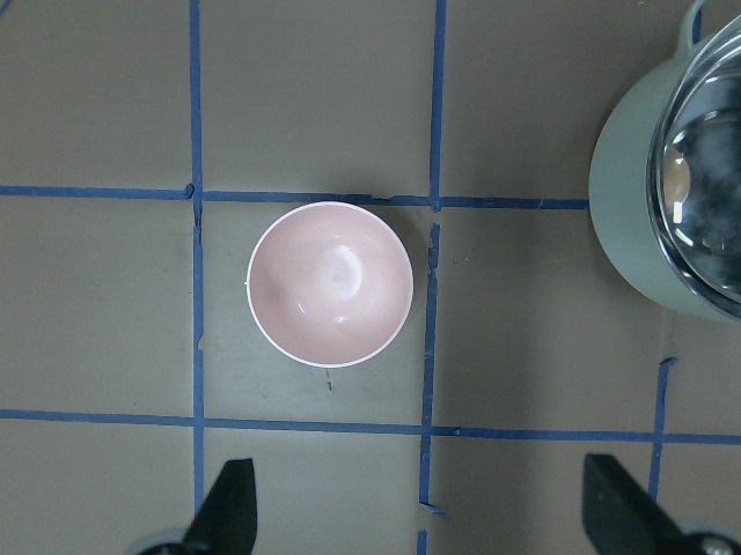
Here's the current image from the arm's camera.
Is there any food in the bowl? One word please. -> No
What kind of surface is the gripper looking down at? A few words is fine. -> Grey-beige surface with blue tape grid
the pink bowl at (331,285) broader than 0.19 meters -> no
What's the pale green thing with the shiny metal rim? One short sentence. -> It's a pale green pot with a handle and what looks like a glass lid.
